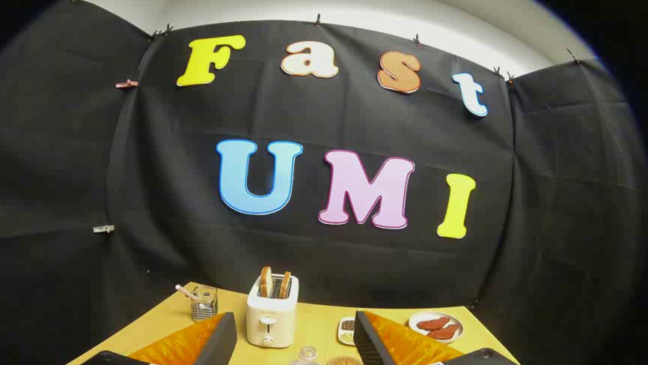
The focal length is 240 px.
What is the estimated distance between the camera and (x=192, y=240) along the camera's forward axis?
0.797m

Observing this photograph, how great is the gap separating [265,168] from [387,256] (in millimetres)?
602

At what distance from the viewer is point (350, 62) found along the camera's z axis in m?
0.912

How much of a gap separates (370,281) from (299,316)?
343mm

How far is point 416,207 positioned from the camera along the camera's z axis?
3.005 feet

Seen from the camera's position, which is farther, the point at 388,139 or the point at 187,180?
the point at 388,139

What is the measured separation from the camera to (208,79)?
0.835 metres

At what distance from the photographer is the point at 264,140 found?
85.9cm

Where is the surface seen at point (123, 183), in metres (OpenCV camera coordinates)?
(-0.807, -0.028, 0.752)

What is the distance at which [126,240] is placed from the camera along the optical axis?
0.743 m

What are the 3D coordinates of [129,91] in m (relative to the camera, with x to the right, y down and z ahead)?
(-0.820, -0.510, 0.747)

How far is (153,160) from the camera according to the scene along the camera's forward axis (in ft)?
2.558

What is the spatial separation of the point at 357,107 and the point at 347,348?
36.30 inches

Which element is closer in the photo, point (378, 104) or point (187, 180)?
point (187, 180)

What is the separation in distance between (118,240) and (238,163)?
644 mm

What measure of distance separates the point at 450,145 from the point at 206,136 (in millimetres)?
982

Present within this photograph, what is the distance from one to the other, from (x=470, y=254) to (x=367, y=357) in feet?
3.608

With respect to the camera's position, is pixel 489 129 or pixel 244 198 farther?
pixel 489 129

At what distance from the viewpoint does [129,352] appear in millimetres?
282

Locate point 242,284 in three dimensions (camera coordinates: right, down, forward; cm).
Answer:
(-30.8, 43.8, 81.5)

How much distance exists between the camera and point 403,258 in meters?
0.901
